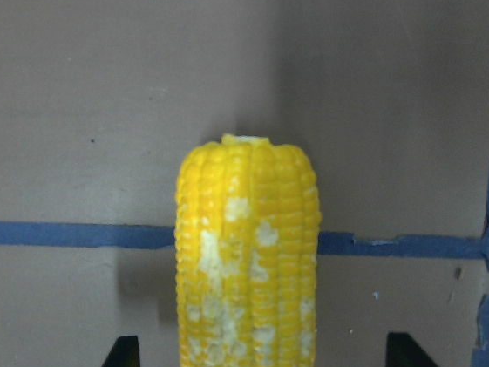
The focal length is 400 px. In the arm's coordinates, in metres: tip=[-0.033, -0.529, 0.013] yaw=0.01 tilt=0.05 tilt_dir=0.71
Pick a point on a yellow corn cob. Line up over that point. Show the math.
Yellow corn cob: pixel (247, 195)
Where the gripper would land: (259, 344)
Offset right in the image ≈ -0.005 m
Offset up in the image ≈ 0.062 m
Image right, in the arm's axes = (cos(yaw), sin(yaw)) = (cos(0.01), sin(0.01)) = (1.000, 0.010)
Image up, in the arm's axes = (-sin(yaw), cos(yaw)) = (-0.010, 1.000)
Move = offset right × image right + offset up × image up = -0.005 × (1.000, 0.010) + 0.062 × (-0.010, 1.000) = (-0.006, 0.062) m
Target = tip + move = (-0.033, -0.529) + (-0.006, 0.062) = (-0.039, -0.467) m
Length of the move = √((-0.006)² + 0.062²) = 0.062 m
Lined up before moving (within 0.02 m)? 0.062 ≥ 0.02, so no
